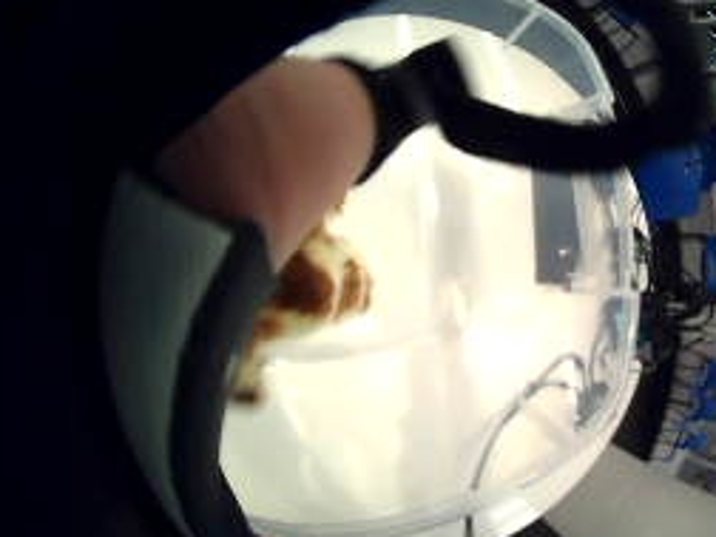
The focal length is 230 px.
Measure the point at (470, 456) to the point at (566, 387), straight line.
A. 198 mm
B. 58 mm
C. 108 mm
A. 198 mm
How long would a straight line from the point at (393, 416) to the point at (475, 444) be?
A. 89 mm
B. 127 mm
B. 127 mm
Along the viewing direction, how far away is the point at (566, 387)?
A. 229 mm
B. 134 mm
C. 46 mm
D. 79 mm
A. 229 mm
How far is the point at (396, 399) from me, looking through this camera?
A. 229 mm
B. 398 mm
A. 229 mm
